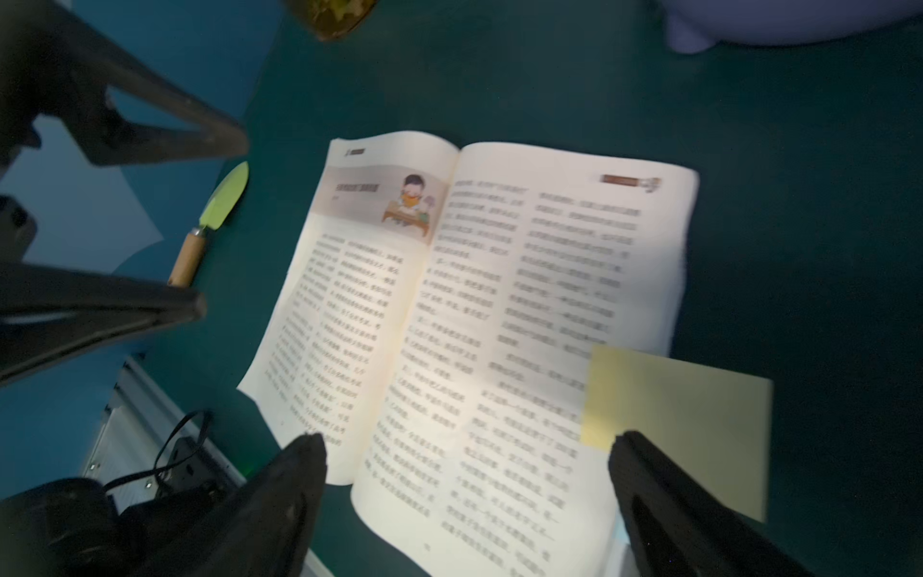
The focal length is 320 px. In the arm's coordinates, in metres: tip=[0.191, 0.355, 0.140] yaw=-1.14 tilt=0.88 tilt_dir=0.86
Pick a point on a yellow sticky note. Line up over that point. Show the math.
Yellow sticky note: at (700, 409)
Going straight down, the gripper lands at: (551, 425)
Error right in the picture: about 0.078 m
Error up in the picture: about 0.011 m
Picture right, in the arm's axes = (cos(yaw), sin(yaw)) = (cos(-1.14), sin(-1.14)) = (0.418, -0.909)
Picture up, in the arm's axes = (-sin(yaw), cos(yaw)) = (0.909, 0.418)
Move = error right * picture right + error up * picture up = 0.078 * (0.418, -0.909) + 0.011 * (0.909, 0.418) = (0.043, -0.066) m
Target = tip + move = (0.191, 0.355) + (0.043, -0.066) = (0.234, 0.289) m
Distance to move = sqrt(0.043^2 + (-0.066)^2) = 0.079 m
Lined up already (within 0.02 m)? 0.079 >= 0.02, so no
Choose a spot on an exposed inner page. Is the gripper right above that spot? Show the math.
Exposed inner page: at (482, 487)
Going straight down, the gripper lands at: (551, 425)
Error right in the picture: about -0.048 m
Error up in the picture: about -0.036 m
Picture right, in the arm's axes = (cos(yaw), sin(yaw)) = (cos(-1.14), sin(-1.14)) = (0.418, -0.909)
Picture up, in the arm's axes = (-sin(yaw), cos(yaw)) = (0.909, 0.418)
Move = error right * picture right + error up * picture up = -0.048 * (0.418, -0.909) + (-0.036) * (0.909, 0.418) = (-0.053, 0.029) m
Target = tip + move = (0.191, 0.355) + (-0.053, 0.029) = (0.138, 0.384) m
Distance to move = sqrt((-0.053)^2 + 0.029^2) = 0.060 m
Lined up (within 0.02 m)? 0.060 >= 0.02, so no
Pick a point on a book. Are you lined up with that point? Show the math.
Book: at (482, 259)
Going straight down, the gripper lands at: (551, 425)
Error right in the picture: about -0.042 m
Error up in the picture: about 0.106 m
Picture right, in the arm's axes = (cos(yaw), sin(yaw)) = (cos(-1.14), sin(-1.14)) = (0.418, -0.909)
Picture up, in the arm's axes = (-sin(yaw), cos(yaw)) = (0.909, 0.418)
Move = error right * picture right + error up * picture up = -0.042 * (0.418, -0.909) + 0.106 * (0.909, 0.418) = (0.079, 0.082) m
Target = tip + move = (0.191, 0.355) + (0.079, 0.082) = (0.270, 0.437) m
Distance to move = sqrt(0.079^2 + 0.082^2) = 0.114 m
Lined up (within 0.02 m)? 0.114 >= 0.02, so no
